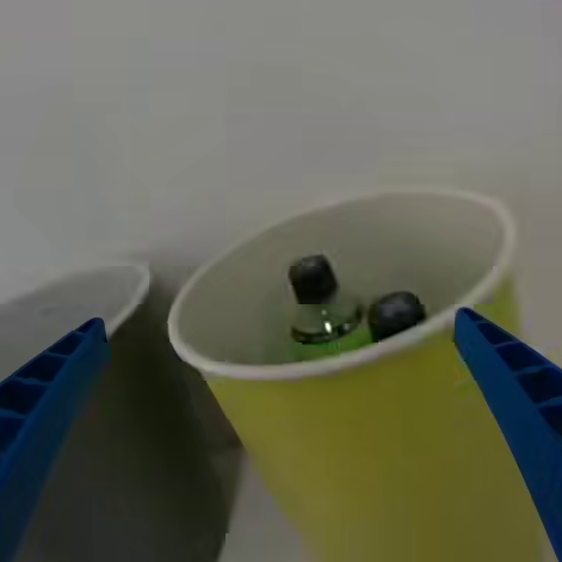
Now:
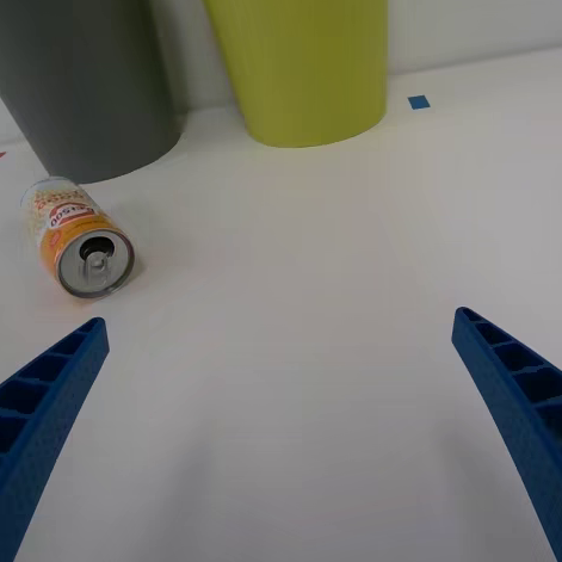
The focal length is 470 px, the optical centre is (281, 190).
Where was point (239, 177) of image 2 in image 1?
out of view
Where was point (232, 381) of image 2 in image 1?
out of view
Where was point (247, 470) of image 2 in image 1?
out of view
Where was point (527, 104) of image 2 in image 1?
out of view
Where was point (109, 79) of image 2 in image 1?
[105, 540]
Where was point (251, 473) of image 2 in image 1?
out of view
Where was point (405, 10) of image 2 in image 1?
[538, 323]
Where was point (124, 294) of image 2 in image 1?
out of view
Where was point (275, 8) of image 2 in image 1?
[341, 499]
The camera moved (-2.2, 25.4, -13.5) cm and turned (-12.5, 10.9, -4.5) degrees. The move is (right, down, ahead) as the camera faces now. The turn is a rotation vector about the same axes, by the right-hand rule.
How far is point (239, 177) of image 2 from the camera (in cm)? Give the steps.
In image 1: out of view, so can't triangulate
Depth ≈ 43.9 cm
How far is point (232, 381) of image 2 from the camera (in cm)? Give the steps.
In image 1: out of view, so can't triangulate
Depth ≈ 24.2 cm
